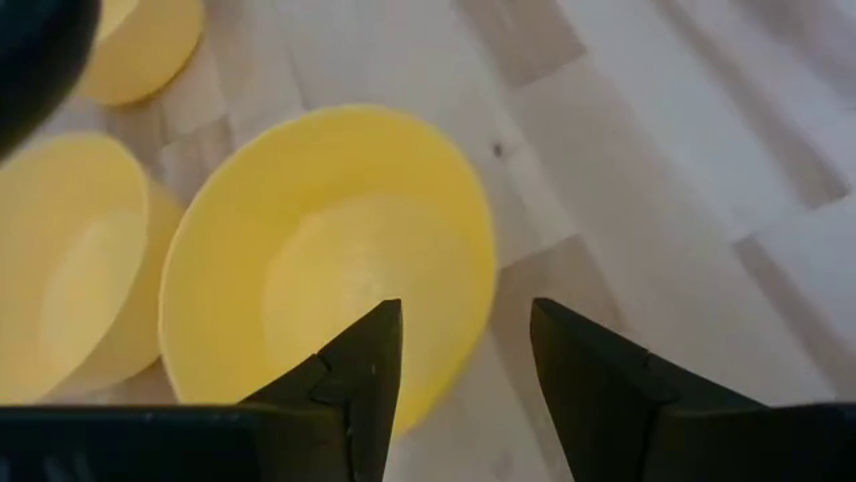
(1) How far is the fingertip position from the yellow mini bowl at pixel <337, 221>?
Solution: Distance from the fingertips to the yellow mini bowl at pixel <337, 221>: 10.4cm.
